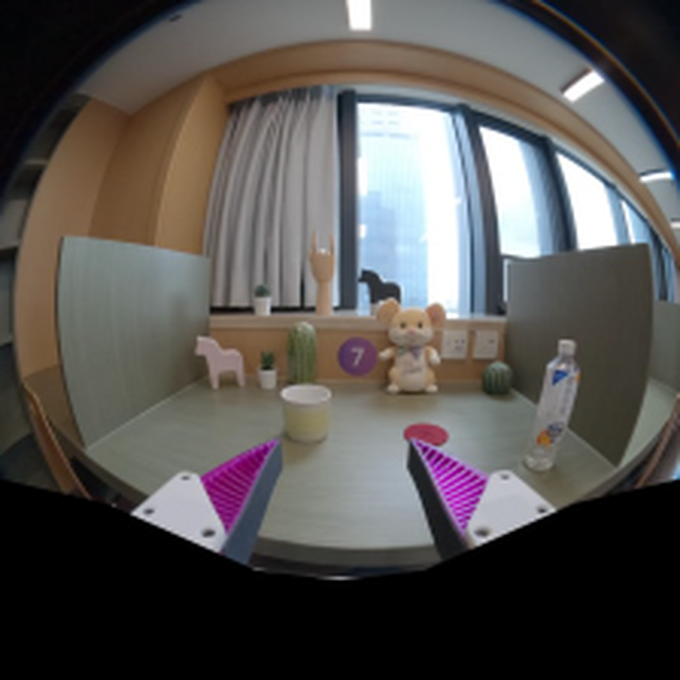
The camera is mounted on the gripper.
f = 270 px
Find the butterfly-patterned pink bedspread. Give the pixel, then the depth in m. not in the image
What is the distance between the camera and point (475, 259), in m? 1.338
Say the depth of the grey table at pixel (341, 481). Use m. 0.349
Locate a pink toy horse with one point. (220, 362)
